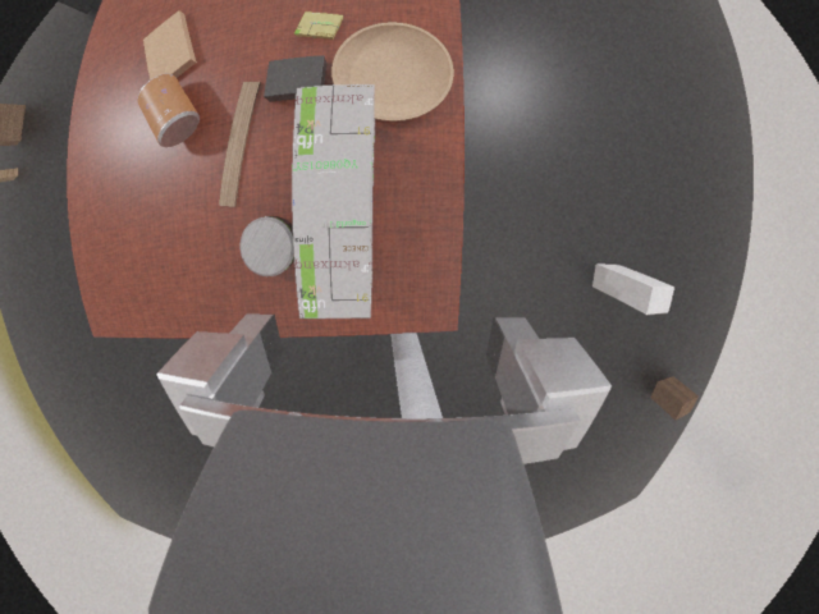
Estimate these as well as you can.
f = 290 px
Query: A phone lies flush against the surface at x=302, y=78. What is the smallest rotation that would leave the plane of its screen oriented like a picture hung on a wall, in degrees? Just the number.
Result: 90
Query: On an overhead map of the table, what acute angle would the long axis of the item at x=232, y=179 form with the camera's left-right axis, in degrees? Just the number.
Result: 78
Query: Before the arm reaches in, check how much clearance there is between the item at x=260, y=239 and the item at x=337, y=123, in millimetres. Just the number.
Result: 37
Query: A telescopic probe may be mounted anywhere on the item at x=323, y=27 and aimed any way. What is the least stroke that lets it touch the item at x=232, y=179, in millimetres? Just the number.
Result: 93
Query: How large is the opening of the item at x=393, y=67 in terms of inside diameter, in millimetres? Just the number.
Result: 161
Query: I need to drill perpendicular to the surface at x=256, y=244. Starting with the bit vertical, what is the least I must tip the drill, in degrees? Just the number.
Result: 0
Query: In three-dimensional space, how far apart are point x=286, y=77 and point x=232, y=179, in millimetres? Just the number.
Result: 168
